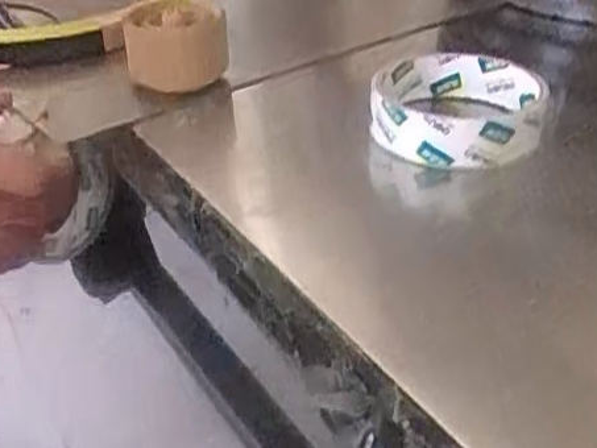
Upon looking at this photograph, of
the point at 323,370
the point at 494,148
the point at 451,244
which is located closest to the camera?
the point at 323,370

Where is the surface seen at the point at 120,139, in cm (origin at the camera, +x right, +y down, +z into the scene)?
(-10.0, -4.8, 45.1)

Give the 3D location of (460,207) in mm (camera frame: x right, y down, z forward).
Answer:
(82, -8, 415)

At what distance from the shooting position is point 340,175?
68.9cm

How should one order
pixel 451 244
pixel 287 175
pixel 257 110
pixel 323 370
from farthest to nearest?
pixel 287 175
pixel 257 110
pixel 451 244
pixel 323 370

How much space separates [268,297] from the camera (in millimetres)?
359

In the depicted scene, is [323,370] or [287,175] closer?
[323,370]

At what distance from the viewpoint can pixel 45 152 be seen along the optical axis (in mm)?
428

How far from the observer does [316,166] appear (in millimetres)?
664

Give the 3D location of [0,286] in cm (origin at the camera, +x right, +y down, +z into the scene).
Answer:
(-29.3, 6.2, 78.9)

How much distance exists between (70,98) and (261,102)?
4.78 inches

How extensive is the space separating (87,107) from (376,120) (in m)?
0.211

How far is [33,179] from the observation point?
1.469ft

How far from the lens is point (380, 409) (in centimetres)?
30.9

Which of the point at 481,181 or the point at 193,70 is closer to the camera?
the point at 481,181

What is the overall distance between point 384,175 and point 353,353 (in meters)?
0.122

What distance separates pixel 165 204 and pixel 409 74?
0.151m

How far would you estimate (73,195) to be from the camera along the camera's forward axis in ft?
1.529

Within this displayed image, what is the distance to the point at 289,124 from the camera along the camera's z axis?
1.887 feet

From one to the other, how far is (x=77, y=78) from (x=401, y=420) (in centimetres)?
29.4

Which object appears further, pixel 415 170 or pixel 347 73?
pixel 347 73

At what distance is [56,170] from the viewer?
44.2 centimetres

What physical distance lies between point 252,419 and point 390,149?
47.3 cm
